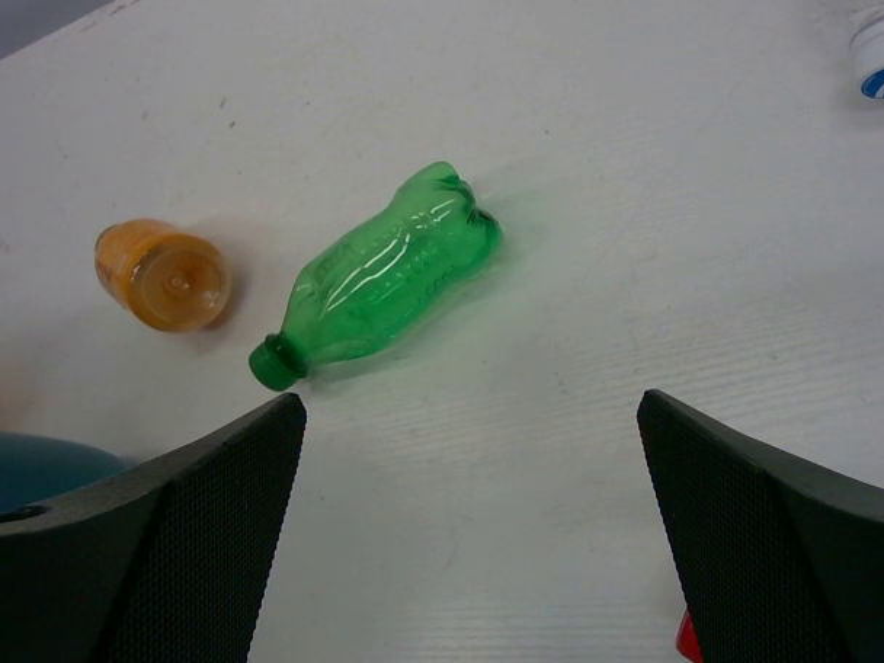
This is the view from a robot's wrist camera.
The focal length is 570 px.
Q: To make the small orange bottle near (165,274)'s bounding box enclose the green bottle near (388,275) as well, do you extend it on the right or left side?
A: Right
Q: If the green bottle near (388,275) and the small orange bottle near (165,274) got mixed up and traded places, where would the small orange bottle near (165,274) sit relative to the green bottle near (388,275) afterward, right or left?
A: Right
